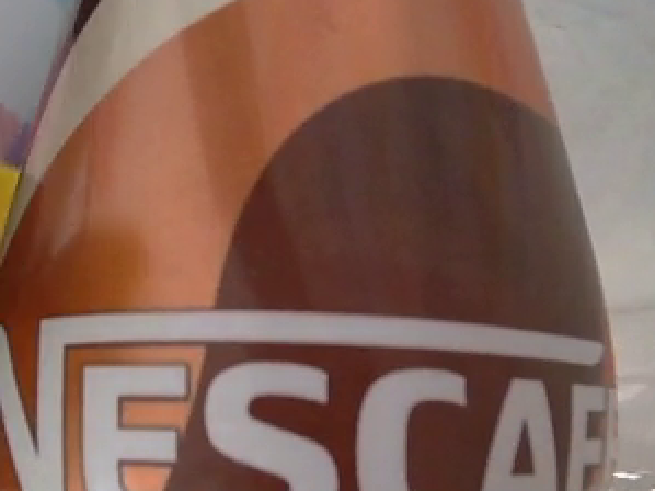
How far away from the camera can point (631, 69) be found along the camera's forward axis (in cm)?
36.1

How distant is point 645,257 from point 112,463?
0.293 meters

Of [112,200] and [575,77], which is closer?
[112,200]

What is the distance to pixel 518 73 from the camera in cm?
6.5

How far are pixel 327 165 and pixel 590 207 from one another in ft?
0.989

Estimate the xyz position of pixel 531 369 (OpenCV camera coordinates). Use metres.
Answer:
(0.014, 0.008, 0.059)

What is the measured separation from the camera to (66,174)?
0.059 meters

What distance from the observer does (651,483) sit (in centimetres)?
22.8

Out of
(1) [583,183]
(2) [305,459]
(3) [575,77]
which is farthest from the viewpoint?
(3) [575,77]

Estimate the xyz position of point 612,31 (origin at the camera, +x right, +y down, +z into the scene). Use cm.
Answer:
(12.0, -8.9, 37.6)

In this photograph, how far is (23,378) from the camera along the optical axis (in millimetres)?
56

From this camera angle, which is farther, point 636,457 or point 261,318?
point 636,457

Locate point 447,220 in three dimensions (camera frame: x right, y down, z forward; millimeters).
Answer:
(8, -2, 57)

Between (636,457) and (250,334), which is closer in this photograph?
(250,334)

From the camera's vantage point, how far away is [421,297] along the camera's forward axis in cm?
5.5

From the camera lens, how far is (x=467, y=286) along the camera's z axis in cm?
5.6

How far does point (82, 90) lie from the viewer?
6.1 centimetres

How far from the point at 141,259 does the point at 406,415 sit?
19 mm

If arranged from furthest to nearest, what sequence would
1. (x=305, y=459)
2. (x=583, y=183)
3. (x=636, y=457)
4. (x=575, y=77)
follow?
(x=575, y=77), (x=583, y=183), (x=636, y=457), (x=305, y=459)

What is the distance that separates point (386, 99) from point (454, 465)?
0.95 inches

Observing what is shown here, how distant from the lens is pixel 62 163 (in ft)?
0.195

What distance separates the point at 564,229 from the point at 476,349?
0.014m
